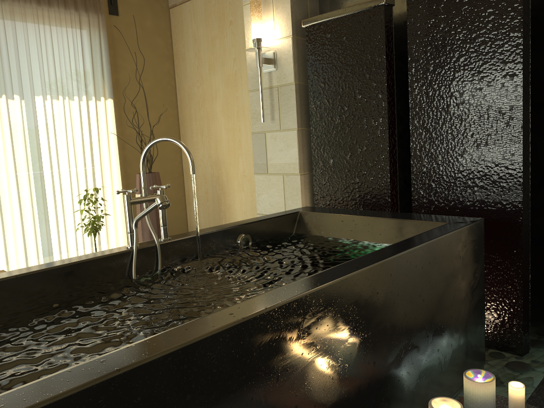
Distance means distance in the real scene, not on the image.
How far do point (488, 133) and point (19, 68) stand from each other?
3347mm

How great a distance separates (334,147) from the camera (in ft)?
9.97

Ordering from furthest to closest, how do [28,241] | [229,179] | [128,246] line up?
1. [229,179]
2. [28,241]
3. [128,246]

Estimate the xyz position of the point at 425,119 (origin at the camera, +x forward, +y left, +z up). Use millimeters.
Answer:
(2587, -844, 426)

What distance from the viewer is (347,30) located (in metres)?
2.86

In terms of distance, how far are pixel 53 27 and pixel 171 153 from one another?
1.49 metres

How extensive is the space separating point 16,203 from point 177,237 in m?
2.16

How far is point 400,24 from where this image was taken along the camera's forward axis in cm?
293

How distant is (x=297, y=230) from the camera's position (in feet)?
8.79

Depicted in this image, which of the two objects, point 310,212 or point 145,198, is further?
point 310,212

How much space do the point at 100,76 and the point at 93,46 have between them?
9.8 inches

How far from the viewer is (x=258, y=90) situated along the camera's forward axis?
3430mm

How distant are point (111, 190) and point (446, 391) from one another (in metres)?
3.25

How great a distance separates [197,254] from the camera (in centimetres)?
221

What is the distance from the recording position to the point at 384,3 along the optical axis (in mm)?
2665

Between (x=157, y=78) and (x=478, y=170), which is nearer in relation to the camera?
(x=478, y=170)

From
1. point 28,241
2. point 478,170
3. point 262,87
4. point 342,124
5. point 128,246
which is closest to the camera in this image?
point 128,246

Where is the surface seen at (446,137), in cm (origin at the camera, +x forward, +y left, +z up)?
(252, -93, 32)

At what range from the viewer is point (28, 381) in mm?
1110

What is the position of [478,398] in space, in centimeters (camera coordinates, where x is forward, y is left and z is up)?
(145, -64, -62)

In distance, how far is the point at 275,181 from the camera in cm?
343

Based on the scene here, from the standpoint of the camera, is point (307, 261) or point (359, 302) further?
point (307, 261)

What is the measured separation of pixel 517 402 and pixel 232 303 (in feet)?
3.00
